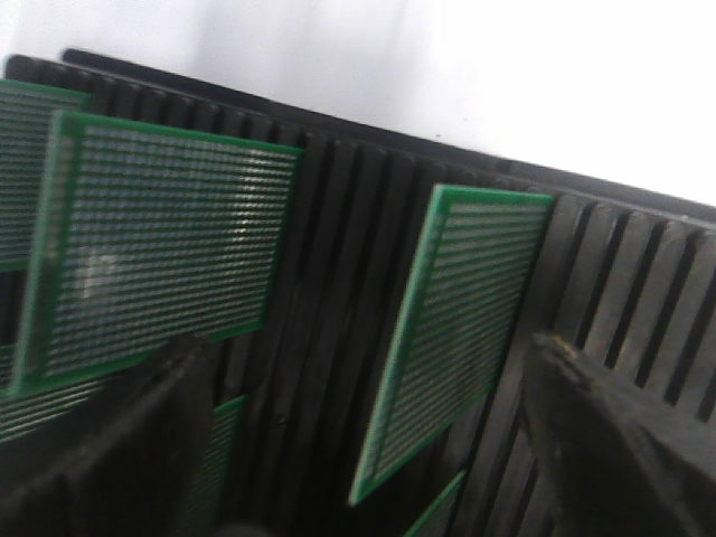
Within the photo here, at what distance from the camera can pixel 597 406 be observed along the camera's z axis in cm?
8.4

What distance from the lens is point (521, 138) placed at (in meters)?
0.189

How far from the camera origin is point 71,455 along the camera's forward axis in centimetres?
6.9

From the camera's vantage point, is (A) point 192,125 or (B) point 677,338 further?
(A) point 192,125

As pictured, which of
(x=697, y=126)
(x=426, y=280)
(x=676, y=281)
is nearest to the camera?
(x=426, y=280)

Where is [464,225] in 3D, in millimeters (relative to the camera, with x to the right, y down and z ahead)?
(20, -3, 106)

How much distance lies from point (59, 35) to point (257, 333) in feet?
0.491

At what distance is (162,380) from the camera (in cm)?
9.0

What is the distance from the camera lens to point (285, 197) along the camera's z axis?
0.564 feet

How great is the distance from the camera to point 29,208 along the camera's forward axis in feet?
0.581

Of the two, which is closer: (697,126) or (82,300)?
(82,300)

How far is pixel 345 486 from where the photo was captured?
17.9cm

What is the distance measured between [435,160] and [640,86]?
2.97 inches

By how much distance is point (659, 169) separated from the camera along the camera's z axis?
0.181 meters

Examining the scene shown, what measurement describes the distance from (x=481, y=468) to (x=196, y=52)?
0.179 metres

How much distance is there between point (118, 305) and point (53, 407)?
63mm

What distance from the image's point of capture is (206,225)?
5.80 inches

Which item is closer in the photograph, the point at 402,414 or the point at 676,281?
the point at 402,414

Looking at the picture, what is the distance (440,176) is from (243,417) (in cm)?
10.4

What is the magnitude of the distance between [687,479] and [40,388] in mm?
121

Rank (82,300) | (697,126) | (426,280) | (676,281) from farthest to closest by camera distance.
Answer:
1. (697,126)
2. (676,281)
3. (82,300)
4. (426,280)

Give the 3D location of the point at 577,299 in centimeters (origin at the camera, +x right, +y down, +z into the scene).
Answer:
(6.2, 1.6, 15.7)

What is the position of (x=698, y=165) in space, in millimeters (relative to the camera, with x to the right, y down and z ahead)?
(110, -25, 179)
